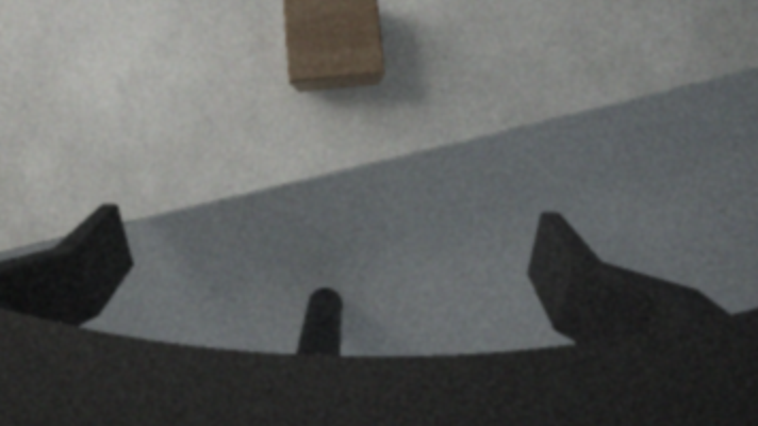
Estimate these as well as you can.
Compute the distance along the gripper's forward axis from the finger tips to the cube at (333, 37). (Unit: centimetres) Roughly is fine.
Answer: The cube at (333, 37): 12 centimetres.
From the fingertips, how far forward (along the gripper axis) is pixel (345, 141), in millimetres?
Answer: 148 millimetres forward.
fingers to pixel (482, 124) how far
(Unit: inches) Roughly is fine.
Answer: About 7 inches straight-line.
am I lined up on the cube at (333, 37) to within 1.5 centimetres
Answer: No
